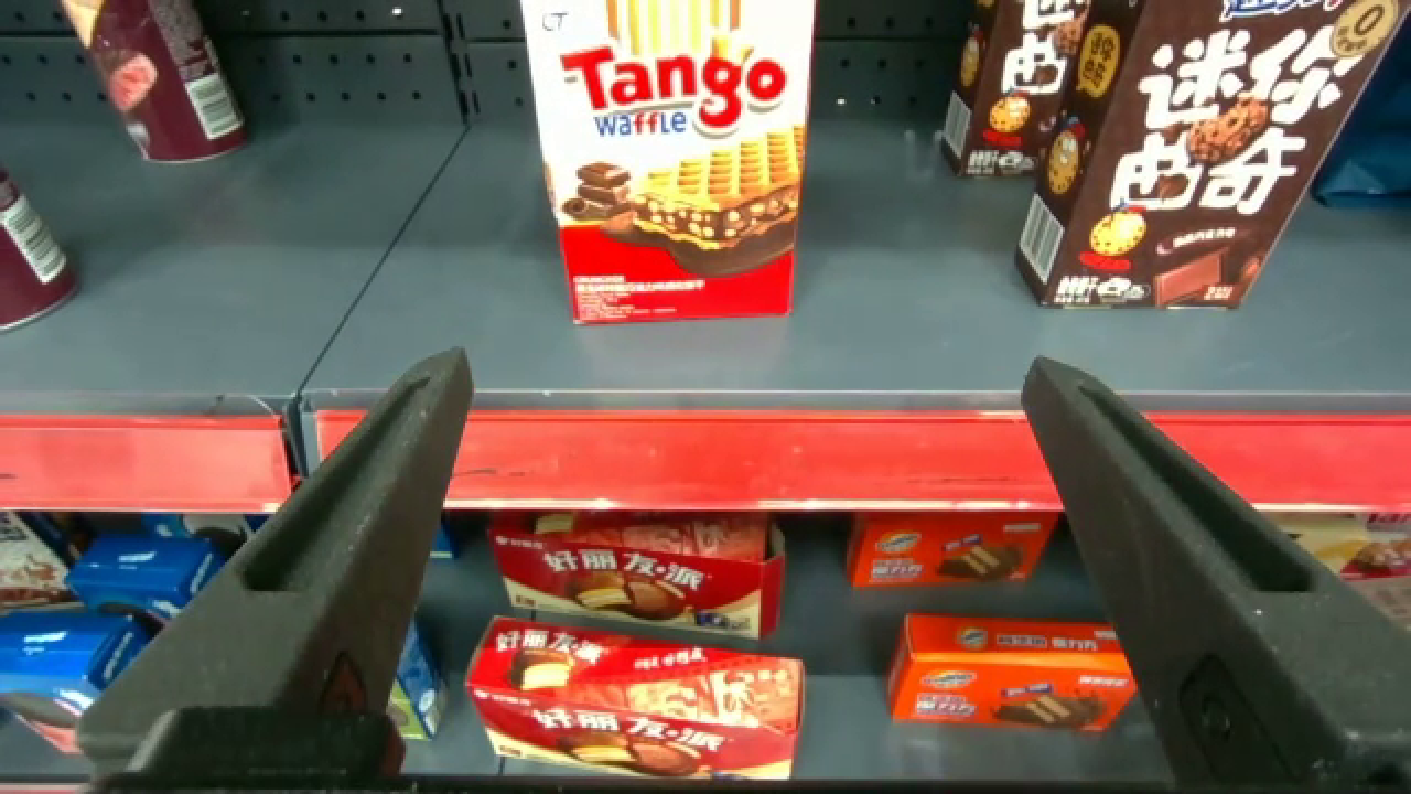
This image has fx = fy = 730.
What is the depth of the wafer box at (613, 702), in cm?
51.5
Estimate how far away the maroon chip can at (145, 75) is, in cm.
42.0
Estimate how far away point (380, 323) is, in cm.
33.8
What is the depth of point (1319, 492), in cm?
30.3
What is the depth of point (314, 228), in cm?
39.5
